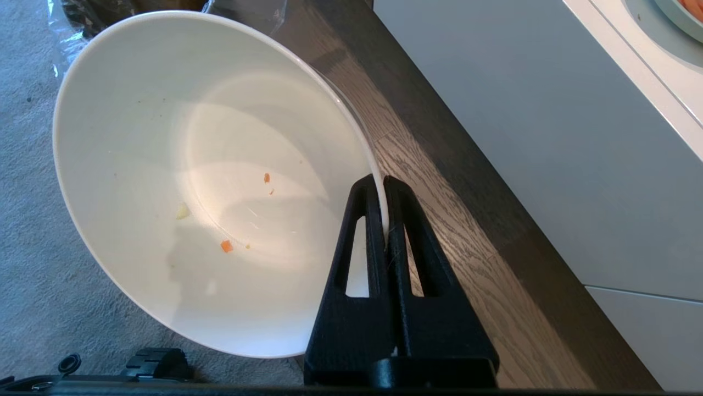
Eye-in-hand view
closer: the point at column 623, row 95 or the point at column 76, row 39 = the point at column 623, row 95
line length the point at column 680, row 257 to the point at column 517, row 153 = 21.6 centimeters
nearest to cam (the point at column 427, row 172|the point at column 517, row 153) = the point at column 517, row 153
depth order the point at column 515, row 256 vs the point at column 680, row 257 - farther = the point at column 515, row 256
the point at column 90, row 344 depth estimate = 64.4 centimeters
d(the point at column 427, row 172, the point at column 76, row 39) = 57.1 centimeters
distance the point at column 90, row 344 to the point at column 515, row 256 = 80.4 centimeters
